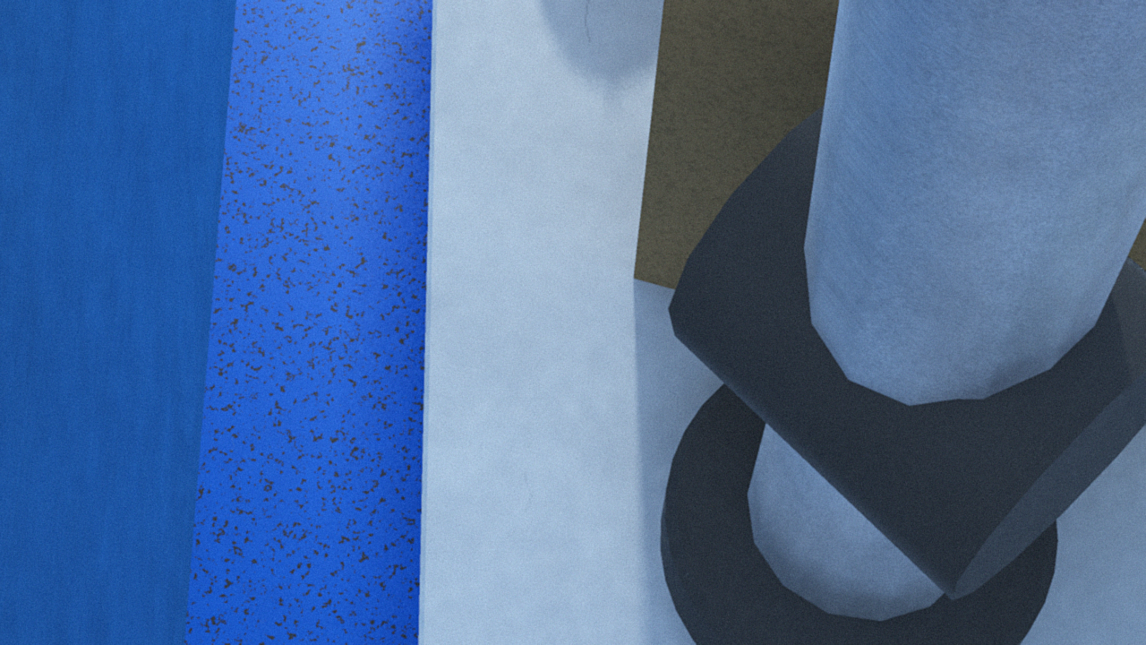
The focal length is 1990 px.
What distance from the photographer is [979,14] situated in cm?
38.0

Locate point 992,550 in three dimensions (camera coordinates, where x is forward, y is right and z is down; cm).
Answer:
(56.2, 11.8, 6.4)

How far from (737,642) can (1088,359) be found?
20.4 centimetres

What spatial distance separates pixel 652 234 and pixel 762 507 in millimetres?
131

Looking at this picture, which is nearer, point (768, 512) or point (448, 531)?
point (768, 512)

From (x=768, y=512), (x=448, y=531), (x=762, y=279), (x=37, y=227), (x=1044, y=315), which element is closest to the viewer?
(x=1044, y=315)

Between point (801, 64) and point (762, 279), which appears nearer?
point (762, 279)

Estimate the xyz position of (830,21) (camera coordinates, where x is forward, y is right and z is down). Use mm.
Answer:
(623, 80, -94)

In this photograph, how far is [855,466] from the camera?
56.4cm

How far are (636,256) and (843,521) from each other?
0.184 m

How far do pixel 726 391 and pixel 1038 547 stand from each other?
0.408 feet

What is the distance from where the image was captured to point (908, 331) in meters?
0.507

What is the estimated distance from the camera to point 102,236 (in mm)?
1155

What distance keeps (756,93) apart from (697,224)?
3.59 inches

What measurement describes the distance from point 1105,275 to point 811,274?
84 millimetres

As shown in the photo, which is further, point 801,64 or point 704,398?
point 704,398

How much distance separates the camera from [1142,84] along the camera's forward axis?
1.297 feet

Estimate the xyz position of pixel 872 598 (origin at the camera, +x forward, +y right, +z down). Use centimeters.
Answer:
(67.6, 10.1, 9.4)

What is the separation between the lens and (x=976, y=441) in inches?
21.02

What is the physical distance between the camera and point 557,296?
790 millimetres

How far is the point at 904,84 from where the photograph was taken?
416mm

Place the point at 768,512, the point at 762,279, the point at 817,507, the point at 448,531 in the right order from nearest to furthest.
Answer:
1. the point at 762,279
2. the point at 817,507
3. the point at 768,512
4. the point at 448,531

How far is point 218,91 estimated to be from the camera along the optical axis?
1619 millimetres
